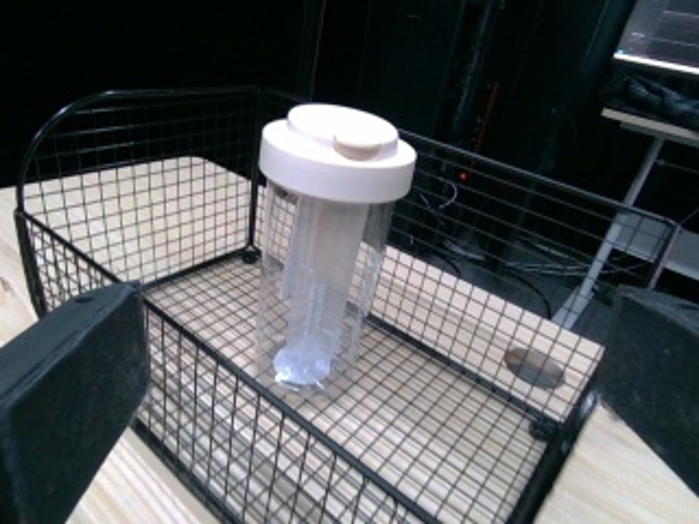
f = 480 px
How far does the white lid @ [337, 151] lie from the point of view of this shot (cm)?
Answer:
23.0 centimeters
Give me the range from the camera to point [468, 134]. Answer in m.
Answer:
1.799 meters
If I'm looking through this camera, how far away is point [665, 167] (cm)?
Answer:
167.9 centimeters
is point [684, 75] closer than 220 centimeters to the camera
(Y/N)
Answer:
Y
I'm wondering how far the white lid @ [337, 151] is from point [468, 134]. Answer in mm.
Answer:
1687 millimeters
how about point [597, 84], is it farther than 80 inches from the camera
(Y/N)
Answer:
N
